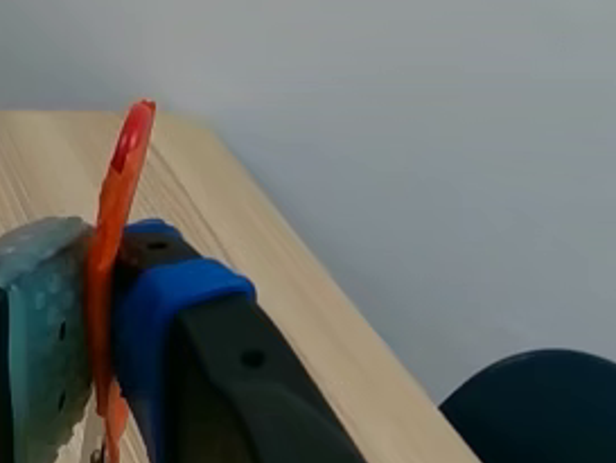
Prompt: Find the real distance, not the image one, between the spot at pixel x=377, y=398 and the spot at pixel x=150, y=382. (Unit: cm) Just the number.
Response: 50.1

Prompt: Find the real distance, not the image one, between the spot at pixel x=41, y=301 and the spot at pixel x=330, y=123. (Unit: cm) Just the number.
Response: 71.8

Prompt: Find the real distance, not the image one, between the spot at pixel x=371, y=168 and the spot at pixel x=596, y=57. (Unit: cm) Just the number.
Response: 21.1

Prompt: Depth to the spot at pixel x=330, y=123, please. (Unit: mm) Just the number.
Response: 814

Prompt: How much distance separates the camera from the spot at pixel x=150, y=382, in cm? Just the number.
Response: 10.6

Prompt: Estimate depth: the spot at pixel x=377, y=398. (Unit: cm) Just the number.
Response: 59.4

